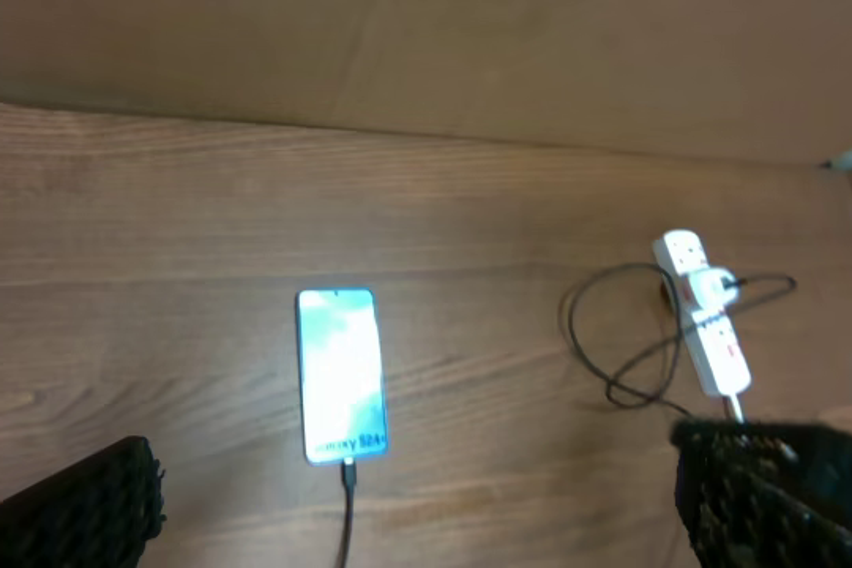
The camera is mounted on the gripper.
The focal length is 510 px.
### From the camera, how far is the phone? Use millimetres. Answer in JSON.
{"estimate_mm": 490}

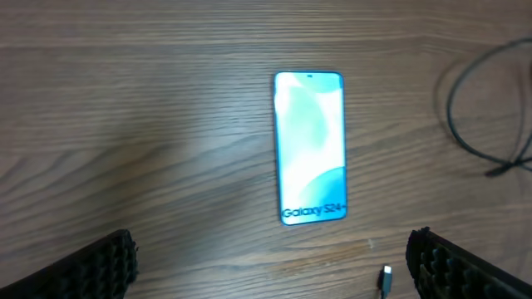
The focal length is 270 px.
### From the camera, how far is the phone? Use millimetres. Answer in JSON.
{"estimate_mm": 278}

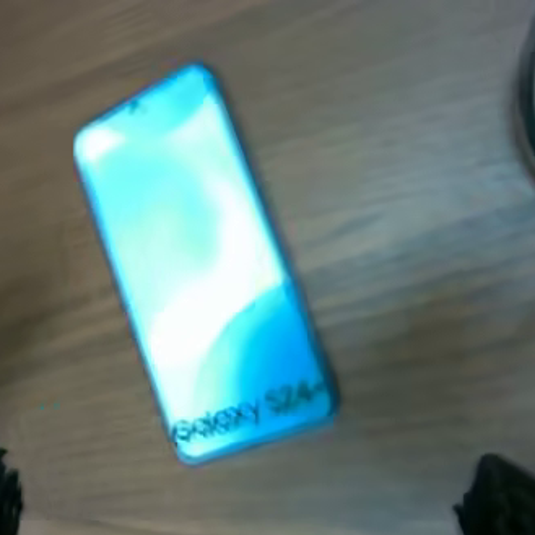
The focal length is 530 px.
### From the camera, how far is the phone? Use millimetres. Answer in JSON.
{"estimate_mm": 215}

